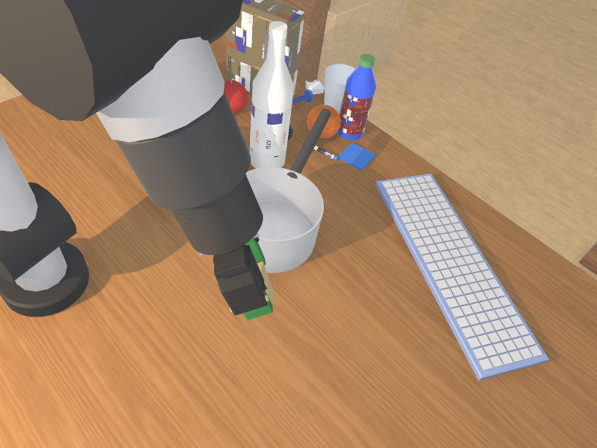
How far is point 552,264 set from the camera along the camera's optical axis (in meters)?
0.944

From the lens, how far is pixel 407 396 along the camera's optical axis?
74.5cm

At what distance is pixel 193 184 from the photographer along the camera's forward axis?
0.289m

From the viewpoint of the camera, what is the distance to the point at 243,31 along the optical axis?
1.074 meters

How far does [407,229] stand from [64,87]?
0.783m

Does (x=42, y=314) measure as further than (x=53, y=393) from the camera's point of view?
Yes

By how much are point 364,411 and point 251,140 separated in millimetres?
550

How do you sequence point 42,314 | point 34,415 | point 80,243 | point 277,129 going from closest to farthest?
point 34,415, point 42,314, point 80,243, point 277,129

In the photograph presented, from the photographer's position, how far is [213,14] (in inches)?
10.21

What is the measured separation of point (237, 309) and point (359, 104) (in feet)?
2.557

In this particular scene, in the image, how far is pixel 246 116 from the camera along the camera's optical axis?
1124mm

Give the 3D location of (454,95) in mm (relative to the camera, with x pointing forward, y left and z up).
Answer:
(2571, -816, 675)

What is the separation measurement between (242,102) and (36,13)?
90.2 centimetres

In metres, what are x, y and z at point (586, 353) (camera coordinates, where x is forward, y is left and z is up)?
(0.827, -0.487, -0.219)

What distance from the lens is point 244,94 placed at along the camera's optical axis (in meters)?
1.087

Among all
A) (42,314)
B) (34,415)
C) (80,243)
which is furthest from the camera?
(80,243)

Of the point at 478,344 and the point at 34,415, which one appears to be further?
the point at 478,344

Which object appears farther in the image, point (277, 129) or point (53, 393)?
point (277, 129)

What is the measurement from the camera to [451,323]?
822 mm

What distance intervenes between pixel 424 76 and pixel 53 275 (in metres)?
2.349

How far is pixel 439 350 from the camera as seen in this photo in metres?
0.801

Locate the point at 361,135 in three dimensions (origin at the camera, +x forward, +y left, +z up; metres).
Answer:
(1.117, -0.144, 0.201)

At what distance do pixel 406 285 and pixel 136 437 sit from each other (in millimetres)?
496
